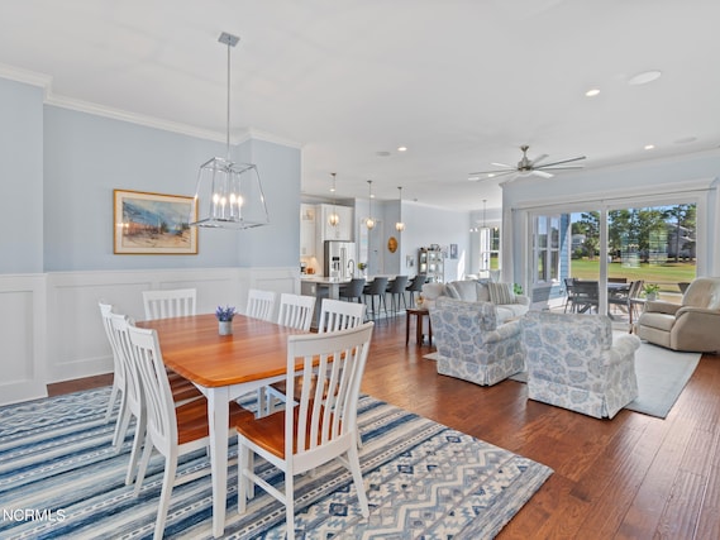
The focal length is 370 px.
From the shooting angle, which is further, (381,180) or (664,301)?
(381,180)

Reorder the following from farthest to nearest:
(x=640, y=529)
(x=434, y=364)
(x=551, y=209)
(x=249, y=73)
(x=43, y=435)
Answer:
(x=551, y=209), (x=434, y=364), (x=249, y=73), (x=43, y=435), (x=640, y=529)

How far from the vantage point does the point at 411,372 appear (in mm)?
4135

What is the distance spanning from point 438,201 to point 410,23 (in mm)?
8096

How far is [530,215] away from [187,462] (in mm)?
7264

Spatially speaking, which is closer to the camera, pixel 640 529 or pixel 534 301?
pixel 640 529

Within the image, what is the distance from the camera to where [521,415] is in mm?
3036

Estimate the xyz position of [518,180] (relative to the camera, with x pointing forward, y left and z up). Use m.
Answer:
(7.45, -3.17, 1.80)

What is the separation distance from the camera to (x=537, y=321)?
3.17 meters

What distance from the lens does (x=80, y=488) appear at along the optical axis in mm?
2022

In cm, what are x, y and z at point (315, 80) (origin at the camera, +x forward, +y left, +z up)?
(323, 39, 166)

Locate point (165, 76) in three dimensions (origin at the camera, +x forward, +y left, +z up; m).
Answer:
(3.18, 1.68, 1.67)

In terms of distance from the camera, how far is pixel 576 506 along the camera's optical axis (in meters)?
1.95

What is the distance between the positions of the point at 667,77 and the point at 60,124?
5665 millimetres

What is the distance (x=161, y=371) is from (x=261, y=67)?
255 centimetres

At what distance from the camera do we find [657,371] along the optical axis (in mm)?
4222

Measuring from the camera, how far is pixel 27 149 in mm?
3217

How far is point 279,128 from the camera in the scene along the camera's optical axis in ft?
14.6

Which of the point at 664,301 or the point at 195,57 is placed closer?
the point at 195,57

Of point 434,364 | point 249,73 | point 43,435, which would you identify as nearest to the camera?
point 43,435

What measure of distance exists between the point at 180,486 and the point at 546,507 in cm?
198

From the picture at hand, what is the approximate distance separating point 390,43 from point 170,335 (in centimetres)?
259

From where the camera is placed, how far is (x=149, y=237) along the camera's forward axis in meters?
4.24
